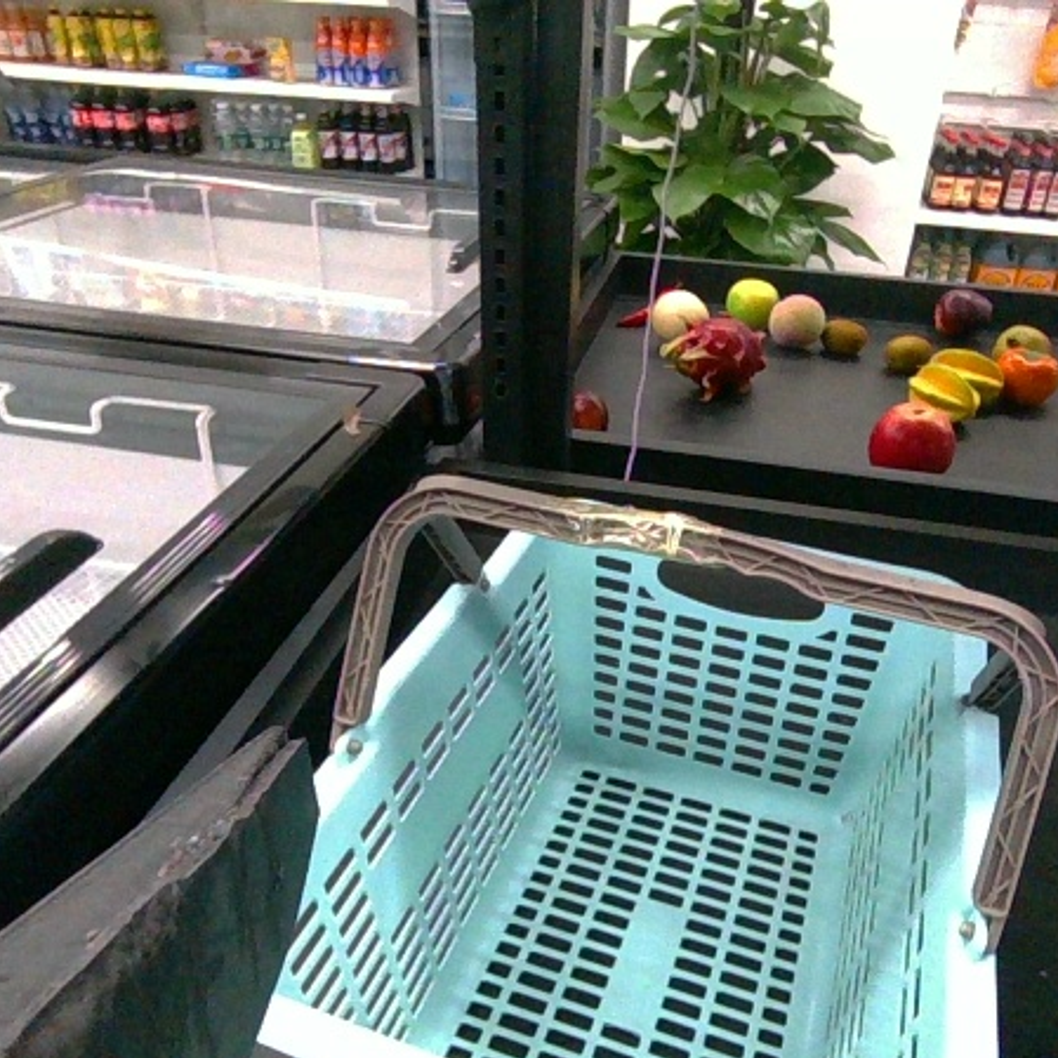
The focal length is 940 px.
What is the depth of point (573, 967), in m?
0.548
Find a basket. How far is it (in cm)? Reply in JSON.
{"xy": [644, 877], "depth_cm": 60.5}
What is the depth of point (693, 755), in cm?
67.0
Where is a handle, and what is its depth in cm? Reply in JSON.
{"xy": [444, 500], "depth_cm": 42.2}
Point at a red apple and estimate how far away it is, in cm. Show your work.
Location: (915, 434)
Opposite edges: (874, 433), (956, 441)
Span in the image = sqrt((956 - 874)^2 + (441 - 433)^2) = 82 px
Physical span: about 9.4 cm
Depth = focal length * physical span / span in the image = 940 * 9.4 / 82 = 107.8 cm
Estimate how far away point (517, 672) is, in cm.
61.3
